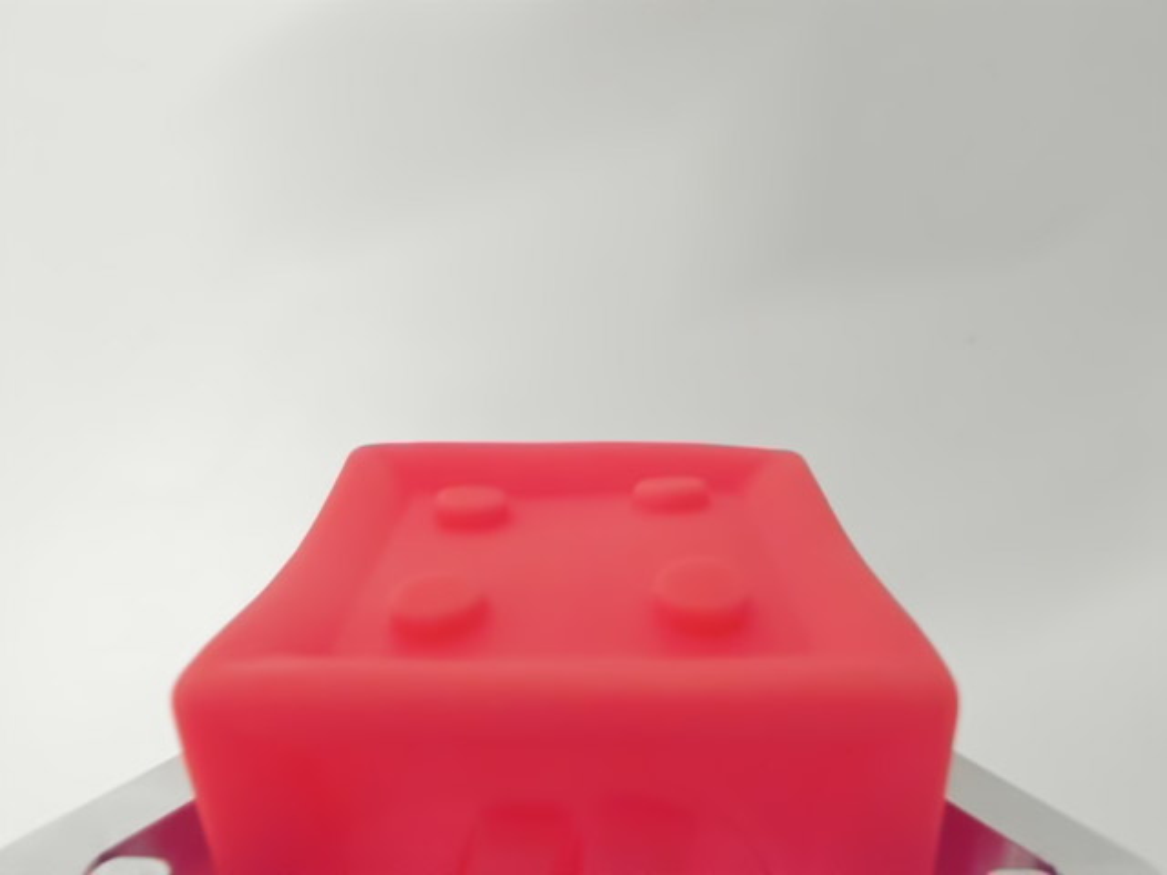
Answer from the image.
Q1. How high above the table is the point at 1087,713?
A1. It's 0.0 centimetres up.

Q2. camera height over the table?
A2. The camera is at 21.9 centimetres.

